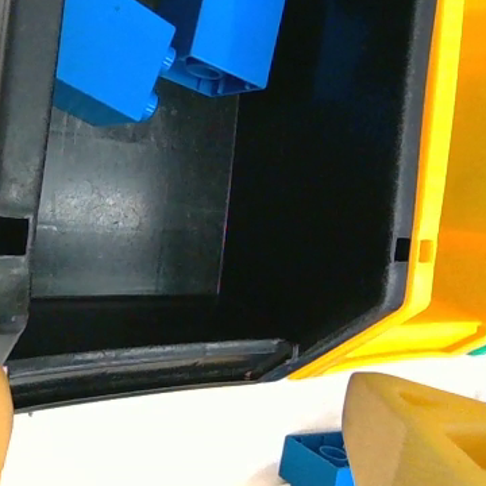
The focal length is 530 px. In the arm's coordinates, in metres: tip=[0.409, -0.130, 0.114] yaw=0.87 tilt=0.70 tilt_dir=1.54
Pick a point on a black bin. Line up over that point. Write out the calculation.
Black bin: at (14, 104)
Spot straight below the gripper: (29, 303)
Error right in the image ~ -0.024 m
Error up in the image ~ 0.052 m
Image right, in the arm's axes = (cos(yaw), sin(yaw)) = (cos(0.87), sin(0.87)) = (0.645, 0.764)
Image up, in the arm's axes = (-sin(yaw), cos(yaw)) = (-0.764, 0.645)
Move = error right * image right + error up * image up = -0.024 * (0.645, 0.764) + 0.052 * (-0.764, 0.645) = (-0.055, 0.015) m
Target = tip + move = (0.409, -0.130) + (-0.055, 0.015) = (0.354, -0.115) m
Length of the move = sqrt((-0.055)**2 + 0.015**2) = 0.057 m
Lined up before the move (within 0.02 m)? 0.057 >= 0.02, so no
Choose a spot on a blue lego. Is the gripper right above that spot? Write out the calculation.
Blue lego: at (324, 469)
Spot straight below the gripper: (29, 303)
Error right in the image ~ 0.123 m
Error up in the image ~ -0.084 m
Image right, in the arm's axes = (cos(yaw), sin(yaw)) = (cos(0.87), sin(0.87)) = (0.645, 0.764)
Image up, in the arm's axes = (-sin(yaw), cos(yaw)) = (-0.764, 0.645)
Move = error right * image right + error up * image up = 0.123 * (0.645, 0.764) + (-0.084) * (-0.764, 0.645) = (0.144, 0.040) m
Target = tip + move = (0.409, -0.130) + (0.144, 0.040) = (0.553, -0.090) m
Length of the move = sqrt(0.144**2 + 0.040**2) = 0.149 m
Lined up (within 0.02 m)? 0.149 >= 0.02, so no
